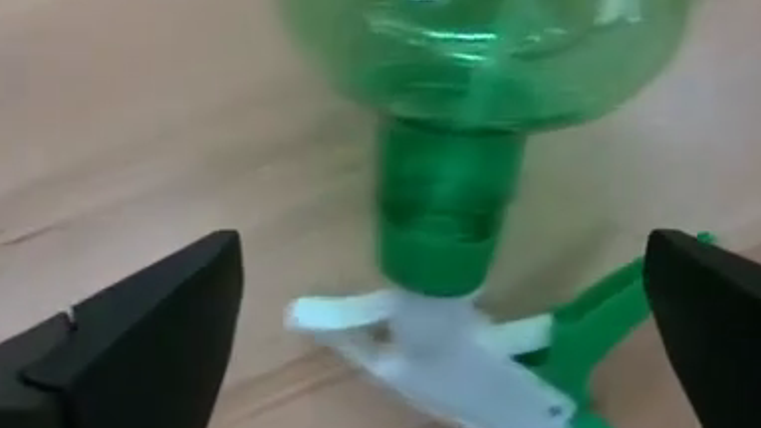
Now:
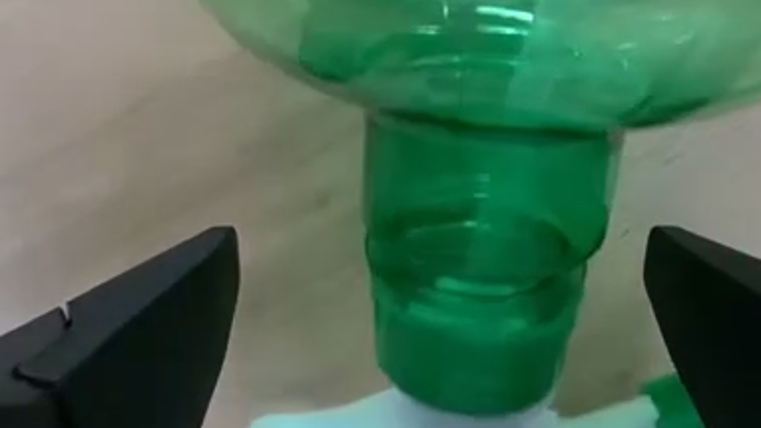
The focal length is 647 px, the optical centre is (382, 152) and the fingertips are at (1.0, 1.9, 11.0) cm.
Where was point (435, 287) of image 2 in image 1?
[416, 219]
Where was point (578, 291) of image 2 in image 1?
[500, 224]
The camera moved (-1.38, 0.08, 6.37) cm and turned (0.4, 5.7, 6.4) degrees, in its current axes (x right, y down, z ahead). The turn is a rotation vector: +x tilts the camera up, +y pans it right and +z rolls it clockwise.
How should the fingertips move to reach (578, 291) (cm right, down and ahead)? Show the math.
In image 1: (500, 224)
Lens distortion: small
Without the rotation = (500, 224) rotated by (-0.4, -5.7, -6.4) degrees = (442, 218)
Shift in x = 442 - 578 = -136 px
Pixels from centre = 442 - 382 = 60 px
Depth = (focal length × move right - pixels from centre × move ahead) / shift = (647 × (-1.38) - 60 × 6.37) / (-136) = (-892.86 - 382.2) / (-136) = -1275.06 / (-136) = 9.4 cm
Right of the camera = (x - centre x) × depth / focal length = (578 - 382) × 9.4 / 647 = 2.8 cm
Down from the camera = (y - centre y) × depth / focal length = (291 - 152) × 9.4 / 647 = 2.0 cm
From the fingertips = (right, down, depth) - fingertips = (2.8, 2.0, 9.4) - (1.0, 1.9, 11.0) = (1.8, 0.1, -1.6) cm
Would closing now pinch that exact spot? yes
